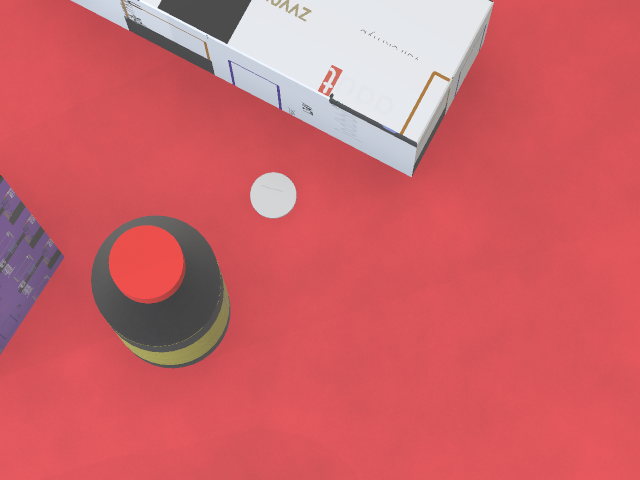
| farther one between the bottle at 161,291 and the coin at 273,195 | coin |
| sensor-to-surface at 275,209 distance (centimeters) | 103.8 |
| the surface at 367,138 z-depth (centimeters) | 100.7 |
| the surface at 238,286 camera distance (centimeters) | 103.4 |
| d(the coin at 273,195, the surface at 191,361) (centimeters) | 8.8 |
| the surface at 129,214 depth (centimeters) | 104.0 |
